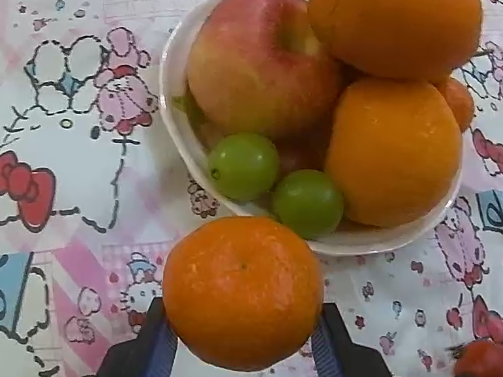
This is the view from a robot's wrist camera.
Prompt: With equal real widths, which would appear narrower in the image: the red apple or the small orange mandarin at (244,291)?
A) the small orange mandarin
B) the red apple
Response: B

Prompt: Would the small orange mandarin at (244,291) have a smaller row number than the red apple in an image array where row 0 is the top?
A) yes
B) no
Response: B

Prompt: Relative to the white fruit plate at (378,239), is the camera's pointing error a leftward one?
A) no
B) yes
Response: B

